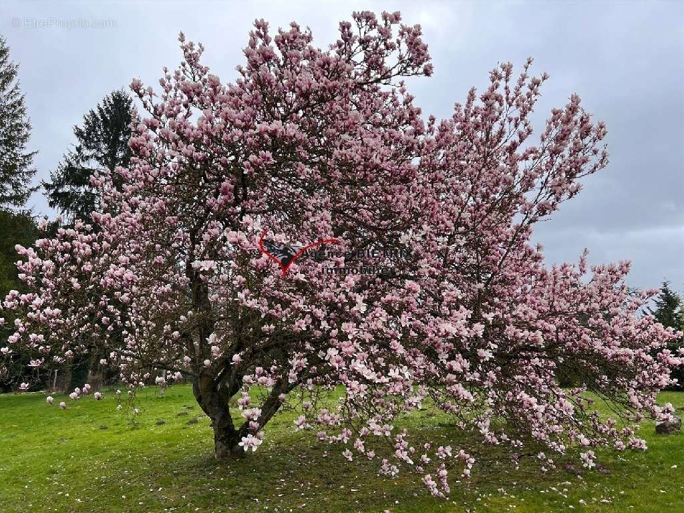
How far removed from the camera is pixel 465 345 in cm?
731

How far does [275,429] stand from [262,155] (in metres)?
12.6

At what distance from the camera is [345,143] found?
818cm

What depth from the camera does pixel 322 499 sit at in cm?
904

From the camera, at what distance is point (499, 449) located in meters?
12.7

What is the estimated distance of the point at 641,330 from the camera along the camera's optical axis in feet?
27.1

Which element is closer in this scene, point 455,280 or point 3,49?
point 455,280

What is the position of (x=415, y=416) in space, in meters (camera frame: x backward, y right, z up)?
(-18.09, 3.05, -6.68)

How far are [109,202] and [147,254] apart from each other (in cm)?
331

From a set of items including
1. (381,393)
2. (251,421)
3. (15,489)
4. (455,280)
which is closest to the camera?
(251,421)

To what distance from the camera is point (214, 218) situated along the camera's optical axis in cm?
880

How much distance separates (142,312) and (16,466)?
9.49 m

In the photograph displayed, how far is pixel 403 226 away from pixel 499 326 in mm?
2654

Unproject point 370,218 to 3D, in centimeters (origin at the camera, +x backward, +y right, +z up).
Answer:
(-913, 60, 79)

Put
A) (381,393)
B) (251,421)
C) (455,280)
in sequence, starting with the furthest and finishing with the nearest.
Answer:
1. (455,280)
2. (381,393)
3. (251,421)

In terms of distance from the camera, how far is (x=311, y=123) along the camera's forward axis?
27.2ft

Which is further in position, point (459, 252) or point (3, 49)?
point (3, 49)

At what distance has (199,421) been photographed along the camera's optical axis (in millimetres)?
19047

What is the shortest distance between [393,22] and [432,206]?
3930 millimetres

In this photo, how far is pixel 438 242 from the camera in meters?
8.76

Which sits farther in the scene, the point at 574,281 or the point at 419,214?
the point at 574,281

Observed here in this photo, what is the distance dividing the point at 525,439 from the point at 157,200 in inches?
390

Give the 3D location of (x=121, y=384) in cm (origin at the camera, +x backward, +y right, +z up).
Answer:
(-3002, -1524, -885)
